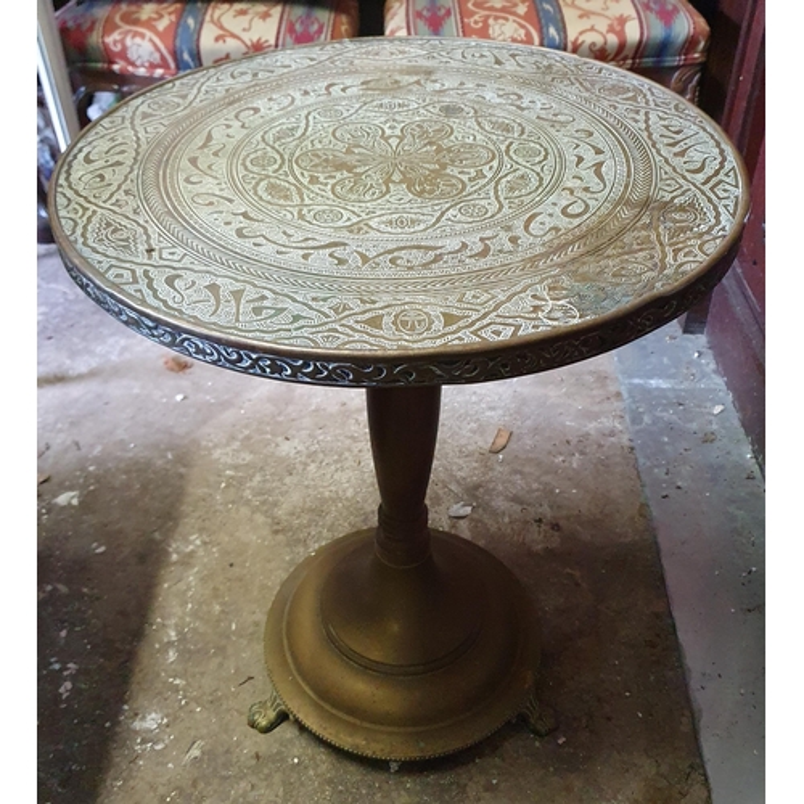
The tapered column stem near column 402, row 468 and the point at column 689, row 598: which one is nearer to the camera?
the tapered column stem near column 402, row 468
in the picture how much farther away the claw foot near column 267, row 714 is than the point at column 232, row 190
about 0.7ft
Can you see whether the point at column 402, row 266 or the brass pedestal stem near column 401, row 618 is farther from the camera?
the brass pedestal stem near column 401, row 618
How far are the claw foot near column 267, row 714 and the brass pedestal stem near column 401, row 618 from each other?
about 0.6ft
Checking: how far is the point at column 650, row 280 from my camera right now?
about 3.1ft
